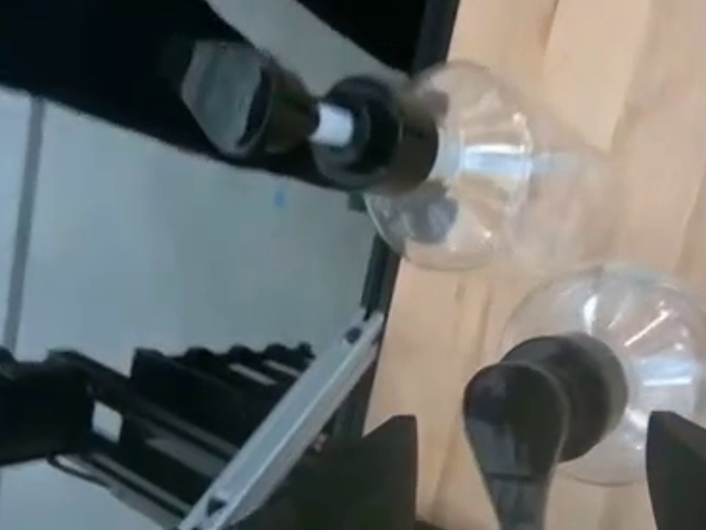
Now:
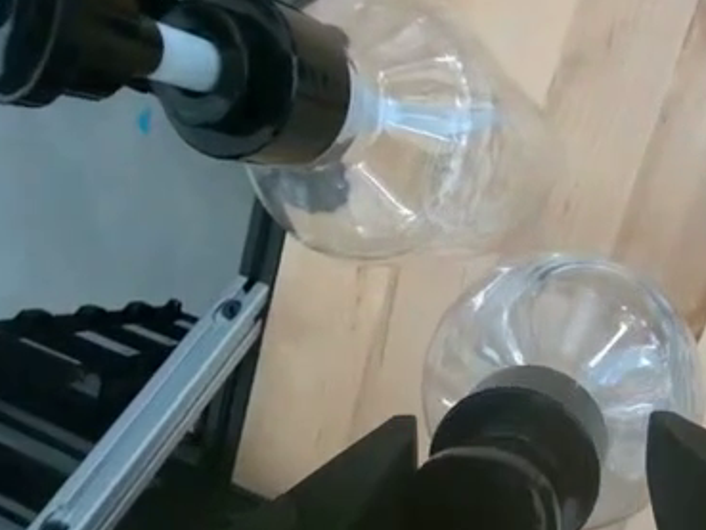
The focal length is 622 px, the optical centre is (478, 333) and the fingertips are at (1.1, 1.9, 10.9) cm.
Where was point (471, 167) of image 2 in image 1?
[535, 202]
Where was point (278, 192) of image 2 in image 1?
[390, 219]
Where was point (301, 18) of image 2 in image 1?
[407, 96]
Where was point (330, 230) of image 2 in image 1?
[430, 248]
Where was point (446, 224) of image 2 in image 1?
[521, 245]
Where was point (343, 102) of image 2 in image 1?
[432, 150]
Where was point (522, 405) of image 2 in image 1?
[561, 343]
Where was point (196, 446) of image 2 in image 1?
[320, 455]
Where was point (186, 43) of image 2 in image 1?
[333, 115]
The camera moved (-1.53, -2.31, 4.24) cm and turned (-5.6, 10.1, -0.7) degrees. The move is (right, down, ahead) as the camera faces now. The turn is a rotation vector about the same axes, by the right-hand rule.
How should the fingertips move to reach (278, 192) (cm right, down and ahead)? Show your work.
Match in image 1: (390, 219)
Lens distortion: small
Without the rotation = (390, 219) rotated by (5.6, -10.1, 0.7) degrees = (272, 146)
Parallax in y = 146 - 192 = -46 px
Pixels from centre = 146 - 333 = -187 px
Depth = (focal length * move down - pixels from centre * move ahead) / parallax = (622 * (-2.31) - (-187) * 4.24) / (-46) = (-1436.82 - (-792.88)) / (-46) = -643.94 / (-46) = 14.0 cm
Right of the camera = (x - centre x) * depth / focal length = (278 - 478) * 14.0 / 622 = -4.5 cm
Down from the camera = (y - centre y) * depth / focal length = (192 - 333) * 14.0 / 622 = -3.2 cm
Offset = (right, down, depth) - fingertips = (-4.5, -3.2, 14.0) - (1.1, 1.9, 10.9) = (-5.6, -5.1, 3.1) cm
Between the fingers? no
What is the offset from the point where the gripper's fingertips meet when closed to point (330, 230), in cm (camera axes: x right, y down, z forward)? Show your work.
Match in image 1: (430, 248)
Lens distortion: small
Without the rotation = (430, 248) rotated by (5.6, -10.1, 0.7) degrees = (316, 180)
Parallax in y = 180 - 230 = -50 px
Pixels from centre = 180 - 333 = -153 px
Depth = (focal length * move down - pixels from centre * move ahead) / parallax = (622 * (-2.31) - (-153) * 4.24) / (-50) = (-1436.82 - (-648.72)) / (-50) = -788.1 / (-50) = 15.8 cm
Right of the camera = (x - centre x) * depth / focal length = (330 - 478) * 15.8 / 622 = -3.8 cm
Down from the camera = (y - centre y) * depth / focal length = (230 - 333) * 15.8 / 622 = -2.6 cm
Offset = (right, down, depth) - fingertips = (-3.8, -2.6, 15.8) - (1.1, 1.9, 10.9) = (-4.9, -4.5, 4.9) cm
Between the fingers? no
